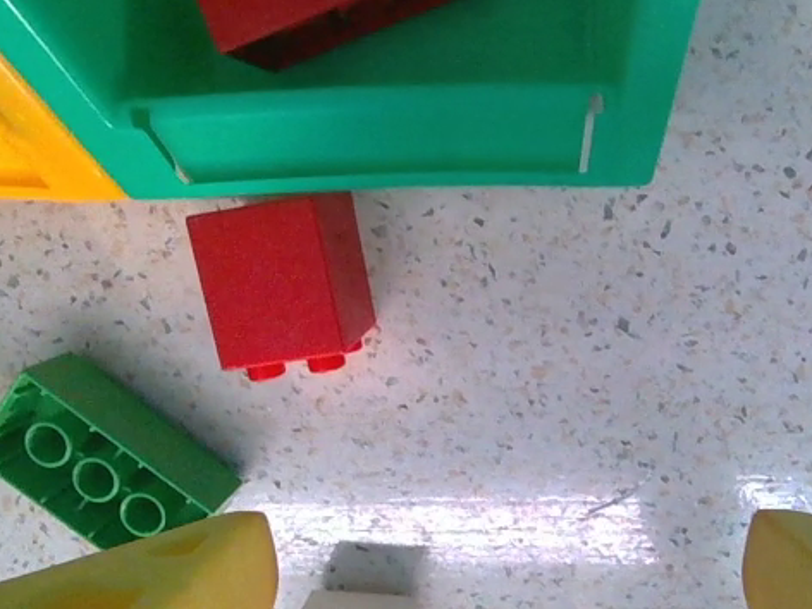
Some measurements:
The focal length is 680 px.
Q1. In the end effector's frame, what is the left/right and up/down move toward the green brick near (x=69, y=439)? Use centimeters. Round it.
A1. 12 to the left, 4 down

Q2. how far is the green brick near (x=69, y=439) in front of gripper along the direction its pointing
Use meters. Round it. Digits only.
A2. 0.08

